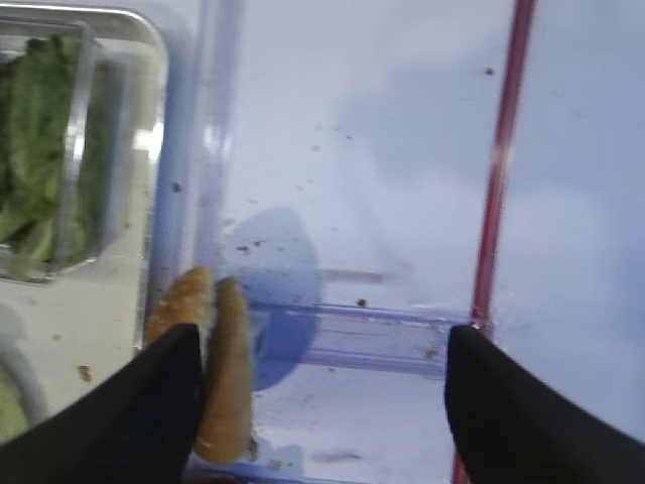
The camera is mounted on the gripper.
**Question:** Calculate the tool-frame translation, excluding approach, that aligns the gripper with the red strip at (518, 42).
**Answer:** Right by 0.111 m; up by 0.068 m.

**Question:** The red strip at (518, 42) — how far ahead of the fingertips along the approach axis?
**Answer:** Approximately 0.200 m.

